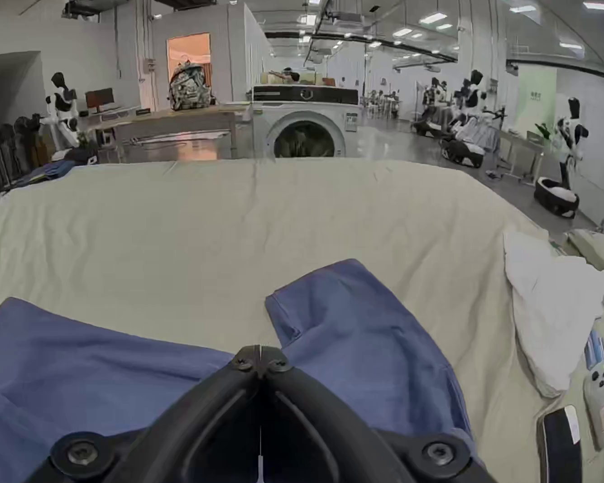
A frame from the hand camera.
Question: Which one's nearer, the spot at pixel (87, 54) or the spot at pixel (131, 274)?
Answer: The spot at pixel (131, 274)

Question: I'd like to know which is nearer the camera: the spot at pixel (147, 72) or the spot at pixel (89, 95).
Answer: The spot at pixel (89, 95)

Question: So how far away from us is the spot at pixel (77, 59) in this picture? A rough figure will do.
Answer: 286 cm

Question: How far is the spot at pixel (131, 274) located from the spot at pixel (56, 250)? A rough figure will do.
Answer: 22 cm

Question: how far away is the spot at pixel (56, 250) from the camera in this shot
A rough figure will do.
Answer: 35 cm

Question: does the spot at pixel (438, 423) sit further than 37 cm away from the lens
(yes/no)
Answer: No

